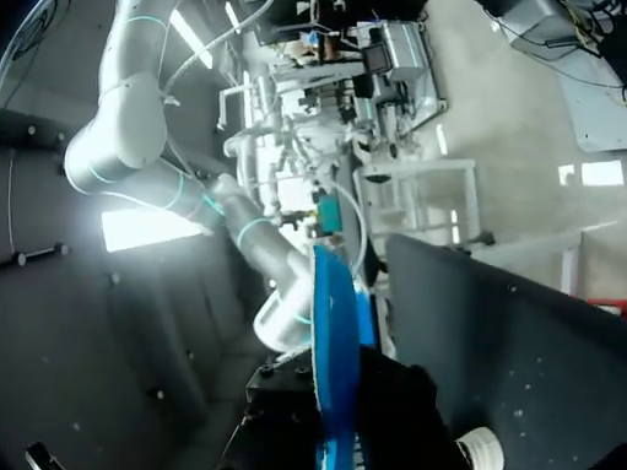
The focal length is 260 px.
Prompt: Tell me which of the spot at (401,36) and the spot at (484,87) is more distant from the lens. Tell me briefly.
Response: Probably the spot at (401,36).

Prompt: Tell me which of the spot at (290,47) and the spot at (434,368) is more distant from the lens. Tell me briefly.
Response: Probably the spot at (290,47).

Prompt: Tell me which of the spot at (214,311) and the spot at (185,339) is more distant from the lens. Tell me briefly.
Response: Probably the spot at (214,311).

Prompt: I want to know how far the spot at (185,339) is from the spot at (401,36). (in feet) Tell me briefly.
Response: I get 13.4 feet.

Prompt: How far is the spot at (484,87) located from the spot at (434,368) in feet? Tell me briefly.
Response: They're about 4.3 feet apart.

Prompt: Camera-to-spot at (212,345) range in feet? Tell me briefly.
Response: 12.3 feet from the camera.

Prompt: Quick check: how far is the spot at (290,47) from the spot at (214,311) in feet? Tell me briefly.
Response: I get 16.0 feet.

